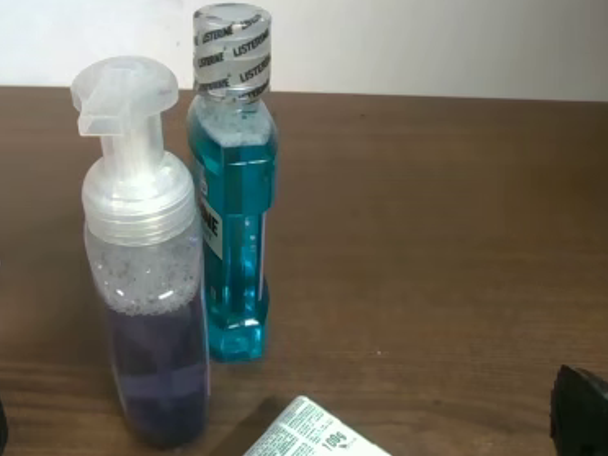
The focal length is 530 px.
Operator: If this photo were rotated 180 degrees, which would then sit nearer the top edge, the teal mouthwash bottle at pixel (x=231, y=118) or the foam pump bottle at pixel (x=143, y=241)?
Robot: the foam pump bottle
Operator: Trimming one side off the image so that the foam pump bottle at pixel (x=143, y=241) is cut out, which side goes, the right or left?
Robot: left
